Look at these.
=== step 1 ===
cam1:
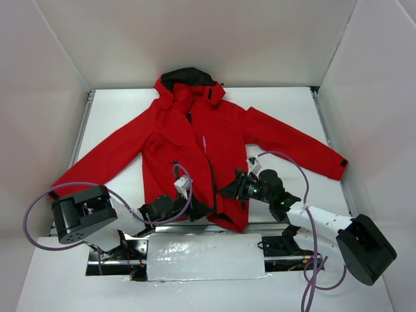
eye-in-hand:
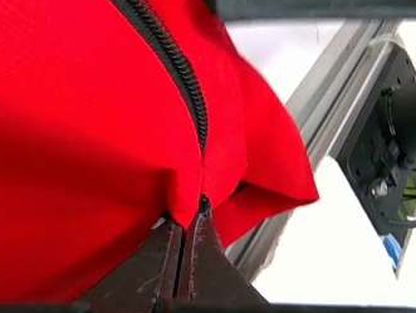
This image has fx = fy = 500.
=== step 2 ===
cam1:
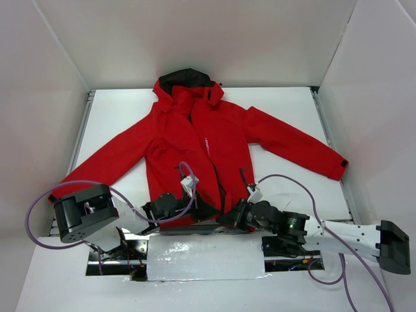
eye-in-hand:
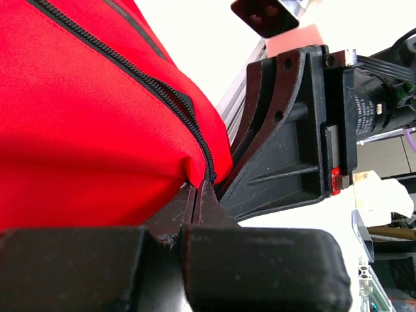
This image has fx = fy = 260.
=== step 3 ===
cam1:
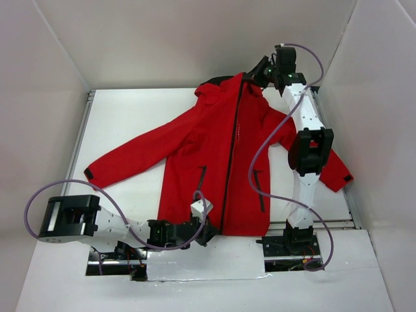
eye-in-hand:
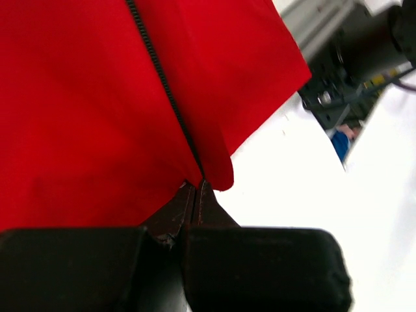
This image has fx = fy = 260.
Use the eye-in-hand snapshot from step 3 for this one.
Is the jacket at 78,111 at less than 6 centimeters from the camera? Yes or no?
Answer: no
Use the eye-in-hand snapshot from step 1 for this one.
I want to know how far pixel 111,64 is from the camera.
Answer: 12.9 centimeters
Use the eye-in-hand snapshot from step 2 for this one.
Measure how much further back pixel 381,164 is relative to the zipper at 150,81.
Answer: 257.2 centimeters
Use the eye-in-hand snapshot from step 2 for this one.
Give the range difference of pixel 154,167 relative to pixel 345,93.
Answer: -3.9 centimeters
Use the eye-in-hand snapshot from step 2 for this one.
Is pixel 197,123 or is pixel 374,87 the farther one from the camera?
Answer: pixel 374,87
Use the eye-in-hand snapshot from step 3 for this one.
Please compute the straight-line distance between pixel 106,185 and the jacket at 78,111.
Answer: 4.4 centimeters
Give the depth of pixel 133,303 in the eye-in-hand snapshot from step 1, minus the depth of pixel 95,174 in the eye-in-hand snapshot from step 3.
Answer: -6.1 centimeters
